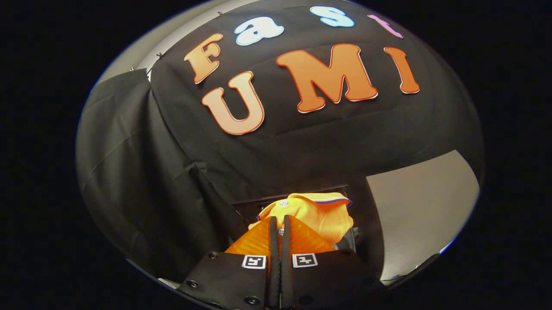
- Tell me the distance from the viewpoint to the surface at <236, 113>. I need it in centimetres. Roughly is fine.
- Around 62 centimetres.
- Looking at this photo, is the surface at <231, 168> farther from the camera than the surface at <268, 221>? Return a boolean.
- True
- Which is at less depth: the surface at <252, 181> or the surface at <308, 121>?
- The surface at <308, 121>.
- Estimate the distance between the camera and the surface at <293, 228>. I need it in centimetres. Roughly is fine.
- Around 11 centimetres.
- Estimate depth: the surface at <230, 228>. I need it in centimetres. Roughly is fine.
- Around 87 centimetres.
